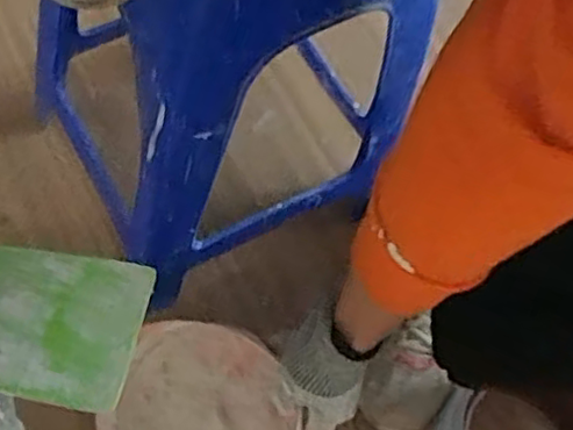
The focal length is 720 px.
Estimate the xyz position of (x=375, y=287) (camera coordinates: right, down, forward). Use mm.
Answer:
(51, 47, 479)

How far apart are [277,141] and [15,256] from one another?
2.168 ft

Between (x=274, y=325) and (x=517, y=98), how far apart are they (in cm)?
62.7

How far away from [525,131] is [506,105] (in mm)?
14

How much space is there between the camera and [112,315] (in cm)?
34.3

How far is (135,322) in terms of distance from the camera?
0.341 m

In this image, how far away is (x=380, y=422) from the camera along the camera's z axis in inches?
34.00

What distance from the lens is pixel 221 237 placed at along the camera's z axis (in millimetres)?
799

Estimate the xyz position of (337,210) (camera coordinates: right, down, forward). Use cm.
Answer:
(5.5, -0.3, 95.9)

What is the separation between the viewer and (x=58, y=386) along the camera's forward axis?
327 millimetres

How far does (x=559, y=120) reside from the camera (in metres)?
0.317

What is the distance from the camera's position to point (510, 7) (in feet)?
1.054

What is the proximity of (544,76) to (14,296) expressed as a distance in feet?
0.847

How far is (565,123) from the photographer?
0.317 meters

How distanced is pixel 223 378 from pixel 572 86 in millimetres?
539

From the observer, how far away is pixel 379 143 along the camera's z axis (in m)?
0.807

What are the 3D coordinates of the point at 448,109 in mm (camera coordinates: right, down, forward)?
(70, -48, 365)
